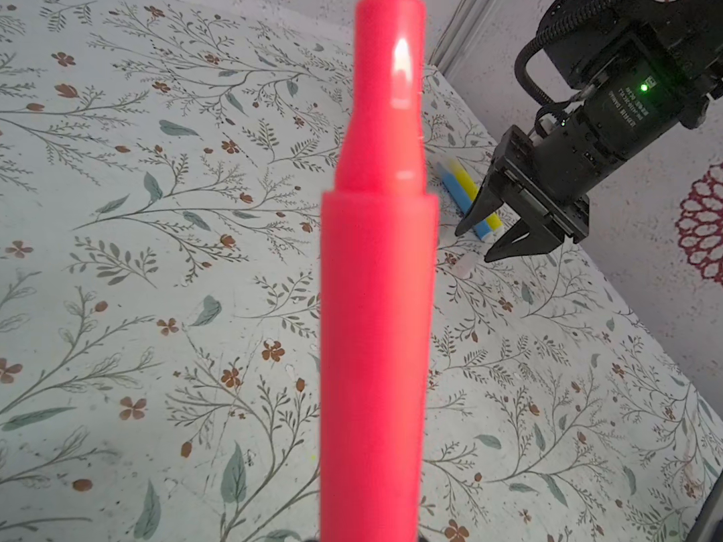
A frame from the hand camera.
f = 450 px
Depth reading at the point at column 354, row 536? Report lengths in cm. Just the number. Answer: 6.0
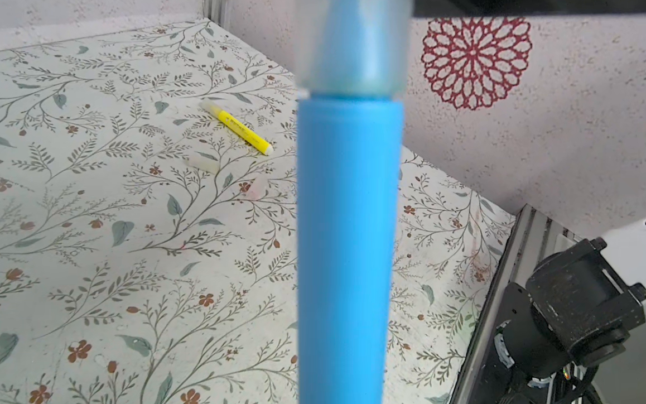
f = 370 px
Depth reading at the point at column 162, row 296? Report lengths in cm. Just the number. Answer: 35.6
